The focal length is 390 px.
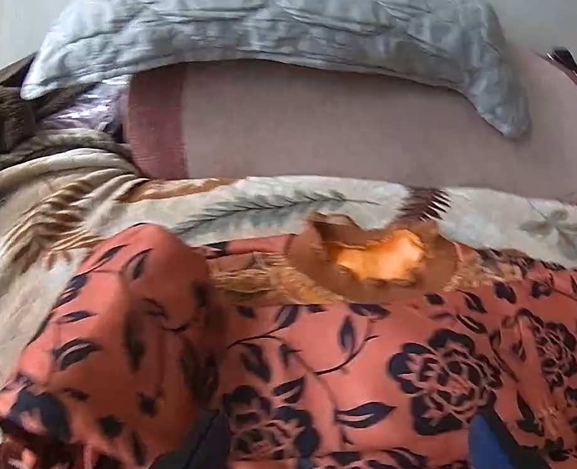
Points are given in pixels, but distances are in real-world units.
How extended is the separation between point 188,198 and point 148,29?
208 mm

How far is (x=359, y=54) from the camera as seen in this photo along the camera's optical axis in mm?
401

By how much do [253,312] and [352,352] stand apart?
7.6 cm

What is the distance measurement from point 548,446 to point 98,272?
303 millimetres

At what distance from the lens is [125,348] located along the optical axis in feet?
0.607

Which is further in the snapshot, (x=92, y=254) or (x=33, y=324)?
(x=33, y=324)

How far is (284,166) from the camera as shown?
512 millimetres

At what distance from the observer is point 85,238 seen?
0.368m

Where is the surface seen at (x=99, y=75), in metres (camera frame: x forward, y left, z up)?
(0.399, 0.229, 0.198)

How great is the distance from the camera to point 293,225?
1.284ft

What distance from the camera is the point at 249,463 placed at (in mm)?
175

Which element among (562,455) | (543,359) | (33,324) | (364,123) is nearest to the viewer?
(562,455)

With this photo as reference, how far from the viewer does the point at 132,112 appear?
0.505m

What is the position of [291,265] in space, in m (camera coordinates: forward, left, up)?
(0.324, -0.002, -0.026)

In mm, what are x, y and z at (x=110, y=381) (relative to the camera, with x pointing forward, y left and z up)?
(171, 93, -68)

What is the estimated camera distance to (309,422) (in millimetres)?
197

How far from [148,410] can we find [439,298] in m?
0.229

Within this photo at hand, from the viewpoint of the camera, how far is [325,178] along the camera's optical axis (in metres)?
0.500

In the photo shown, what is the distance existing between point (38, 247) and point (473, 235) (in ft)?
1.540

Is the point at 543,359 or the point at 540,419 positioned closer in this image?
the point at 540,419

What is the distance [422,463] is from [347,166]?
402 millimetres

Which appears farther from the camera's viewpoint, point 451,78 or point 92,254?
point 451,78

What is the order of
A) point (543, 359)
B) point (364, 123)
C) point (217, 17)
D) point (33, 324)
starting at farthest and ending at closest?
point (364, 123)
point (217, 17)
point (33, 324)
point (543, 359)
